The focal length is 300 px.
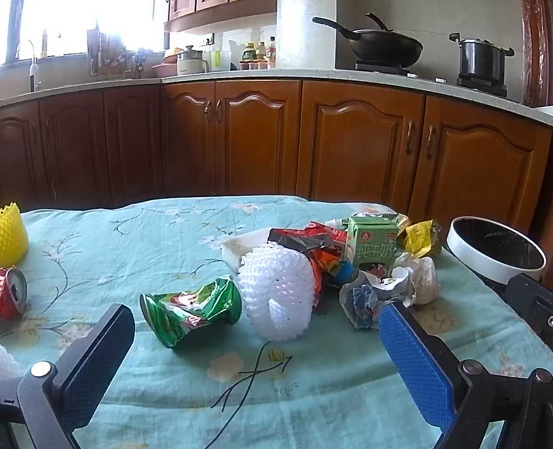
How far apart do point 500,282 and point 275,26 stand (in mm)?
1829

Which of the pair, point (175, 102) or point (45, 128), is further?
point (175, 102)

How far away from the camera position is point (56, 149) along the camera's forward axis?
1119mm

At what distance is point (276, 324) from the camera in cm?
22.7

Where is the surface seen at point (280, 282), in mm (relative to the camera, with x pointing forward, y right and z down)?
(226, 4, 44)

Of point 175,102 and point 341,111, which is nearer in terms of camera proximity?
point 341,111

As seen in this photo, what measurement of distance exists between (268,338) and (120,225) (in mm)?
344

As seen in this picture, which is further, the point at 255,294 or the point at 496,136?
the point at 496,136

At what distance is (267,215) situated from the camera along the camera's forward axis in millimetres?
526

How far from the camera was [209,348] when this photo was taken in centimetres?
23.3

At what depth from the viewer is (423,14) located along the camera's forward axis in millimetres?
1105

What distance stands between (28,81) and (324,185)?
1.800 metres

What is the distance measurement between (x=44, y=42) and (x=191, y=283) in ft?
6.619

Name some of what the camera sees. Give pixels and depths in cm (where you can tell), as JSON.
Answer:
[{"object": "crushed green can", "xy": [195, 317], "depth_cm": 21.8}, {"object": "yellow foam net", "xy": [3, 240]}]

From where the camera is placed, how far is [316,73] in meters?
1.004

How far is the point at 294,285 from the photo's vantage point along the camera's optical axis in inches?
8.98

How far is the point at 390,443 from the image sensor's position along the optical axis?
0.157 meters

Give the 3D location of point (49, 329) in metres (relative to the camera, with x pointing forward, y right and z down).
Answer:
(0.231, -0.233, 0.111)
